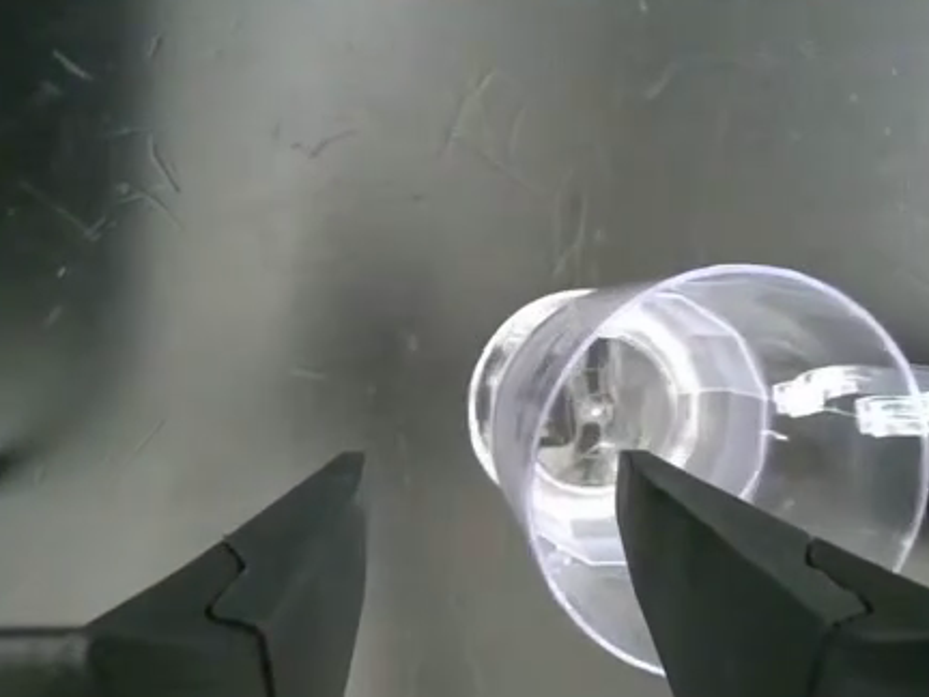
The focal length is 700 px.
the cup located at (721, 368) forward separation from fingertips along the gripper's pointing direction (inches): 3.0
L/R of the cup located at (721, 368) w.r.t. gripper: right
